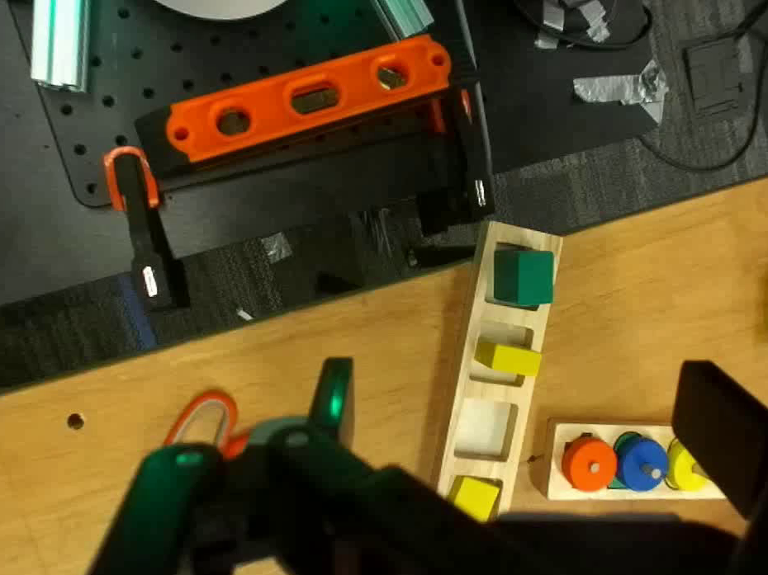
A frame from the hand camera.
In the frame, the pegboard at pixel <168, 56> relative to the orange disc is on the left.
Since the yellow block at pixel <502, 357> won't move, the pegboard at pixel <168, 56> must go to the right in the image to meet it.
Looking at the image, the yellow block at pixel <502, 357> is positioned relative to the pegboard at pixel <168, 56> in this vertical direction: down.
